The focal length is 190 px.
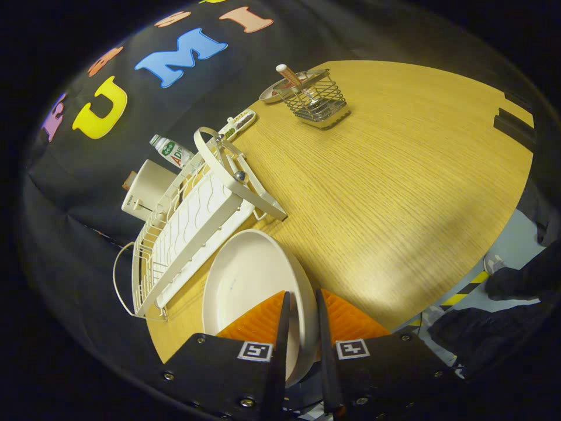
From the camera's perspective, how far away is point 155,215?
424 millimetres

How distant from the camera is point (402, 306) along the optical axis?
10.4 centimetres

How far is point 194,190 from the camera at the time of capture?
1.405 feet

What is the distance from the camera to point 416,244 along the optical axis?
0.404ft

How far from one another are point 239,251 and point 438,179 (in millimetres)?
229

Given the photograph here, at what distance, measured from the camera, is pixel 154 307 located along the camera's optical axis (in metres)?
0.327

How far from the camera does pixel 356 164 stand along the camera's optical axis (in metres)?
0.204

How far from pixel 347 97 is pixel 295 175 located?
0.233 meters

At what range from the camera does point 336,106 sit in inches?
9.67

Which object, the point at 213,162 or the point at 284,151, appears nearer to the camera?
the point at 213,162

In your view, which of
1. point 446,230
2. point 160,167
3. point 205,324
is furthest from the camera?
point 160,167

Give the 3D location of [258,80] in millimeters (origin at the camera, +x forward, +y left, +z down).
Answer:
(669, 123, -673)

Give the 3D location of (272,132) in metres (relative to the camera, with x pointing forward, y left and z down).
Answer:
(0.382, 0.021, -0.192)

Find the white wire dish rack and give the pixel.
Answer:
(187,228)

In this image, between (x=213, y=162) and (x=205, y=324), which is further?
(x=205, y=324)

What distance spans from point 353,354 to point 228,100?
0.928 metres

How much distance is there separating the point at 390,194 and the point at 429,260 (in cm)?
8.1

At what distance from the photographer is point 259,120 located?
1.561 feet
